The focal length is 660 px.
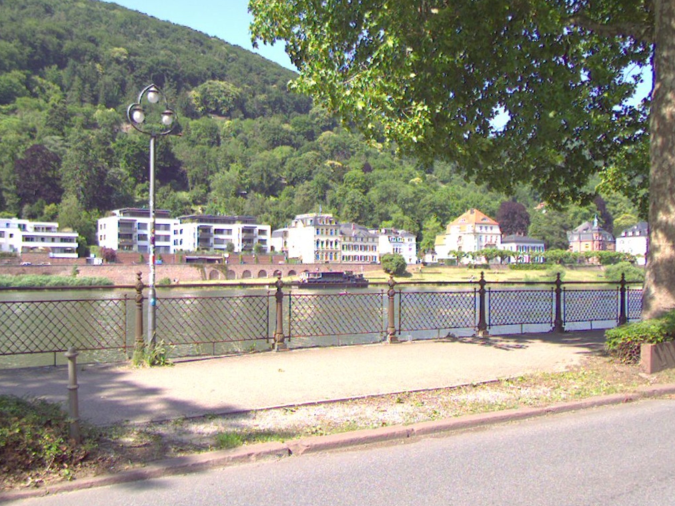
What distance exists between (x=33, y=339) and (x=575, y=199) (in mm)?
15571

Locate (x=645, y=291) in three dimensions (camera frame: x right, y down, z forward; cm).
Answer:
(527, 65, 1216)

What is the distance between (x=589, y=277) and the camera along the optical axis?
54.3 feet

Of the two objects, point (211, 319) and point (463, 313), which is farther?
point (463, 313)

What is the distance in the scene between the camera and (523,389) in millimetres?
8804

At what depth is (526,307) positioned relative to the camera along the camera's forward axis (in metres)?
15.0

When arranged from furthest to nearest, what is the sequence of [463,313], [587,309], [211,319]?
[587,309]
[463,313]
[211,319]

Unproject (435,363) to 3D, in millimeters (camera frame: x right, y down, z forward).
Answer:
(1424, 1572, 10029)

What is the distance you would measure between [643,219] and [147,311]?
28.4 ft

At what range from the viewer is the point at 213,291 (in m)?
10.4

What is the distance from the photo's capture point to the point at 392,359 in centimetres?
1014

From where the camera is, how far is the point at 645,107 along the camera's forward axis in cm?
1222

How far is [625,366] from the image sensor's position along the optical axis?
10.2m

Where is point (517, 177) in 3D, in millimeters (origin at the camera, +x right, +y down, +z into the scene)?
(5356, -2192, 20708)

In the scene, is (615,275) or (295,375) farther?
(615,275)

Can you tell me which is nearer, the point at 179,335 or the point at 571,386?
the point at 571,386

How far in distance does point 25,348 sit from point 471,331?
29.2 feet

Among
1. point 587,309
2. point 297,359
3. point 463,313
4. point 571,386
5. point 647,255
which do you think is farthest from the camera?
point 587,309

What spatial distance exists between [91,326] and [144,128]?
287 cm

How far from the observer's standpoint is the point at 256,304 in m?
11.0

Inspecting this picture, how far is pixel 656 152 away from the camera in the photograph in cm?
1205

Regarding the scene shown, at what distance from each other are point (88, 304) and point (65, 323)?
1.38 ft

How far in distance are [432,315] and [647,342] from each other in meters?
4.12
